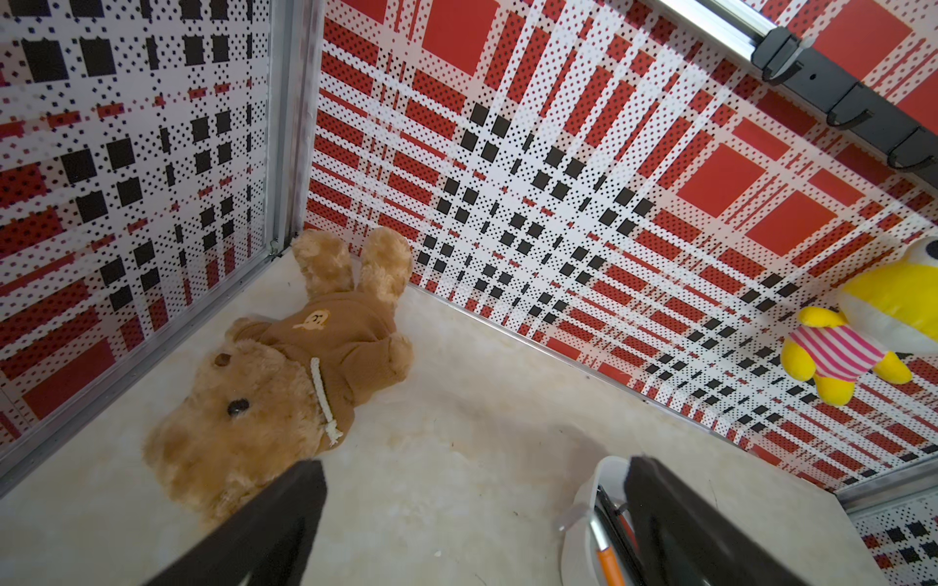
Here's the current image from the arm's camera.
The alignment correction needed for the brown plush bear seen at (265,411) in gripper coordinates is 159 mm to the left and 105 mm down.
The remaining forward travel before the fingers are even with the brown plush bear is 123 mm.
